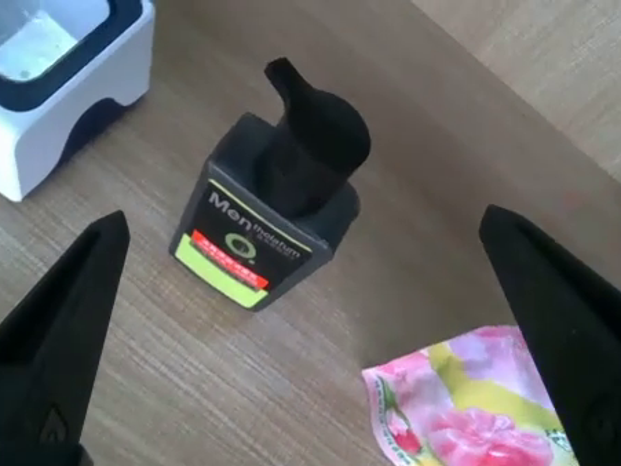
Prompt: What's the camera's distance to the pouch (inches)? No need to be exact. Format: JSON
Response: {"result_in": 7}

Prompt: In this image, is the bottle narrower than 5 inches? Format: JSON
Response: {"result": true}

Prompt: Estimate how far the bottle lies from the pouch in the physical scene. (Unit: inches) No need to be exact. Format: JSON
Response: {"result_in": 5}

